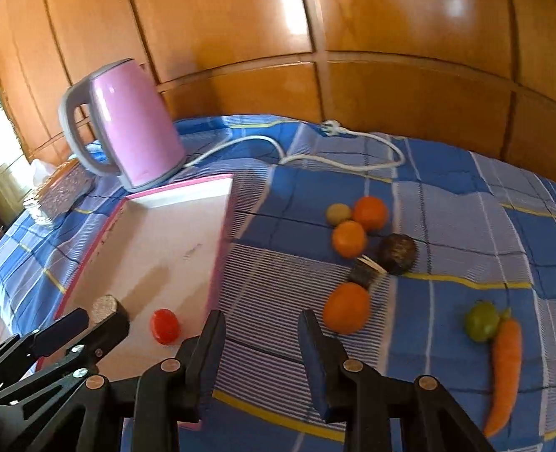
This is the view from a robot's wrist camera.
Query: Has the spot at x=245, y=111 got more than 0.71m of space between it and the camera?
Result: No
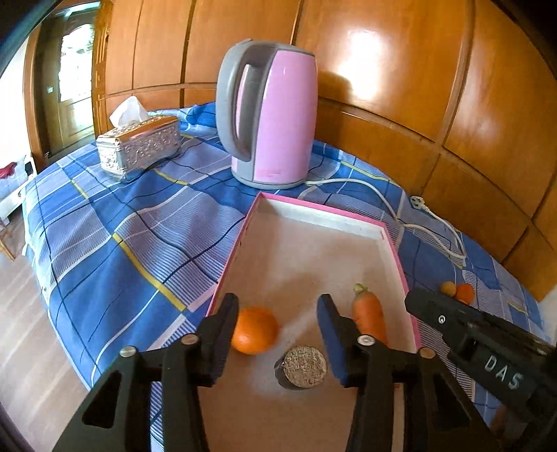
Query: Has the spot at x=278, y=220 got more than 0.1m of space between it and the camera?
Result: Yes
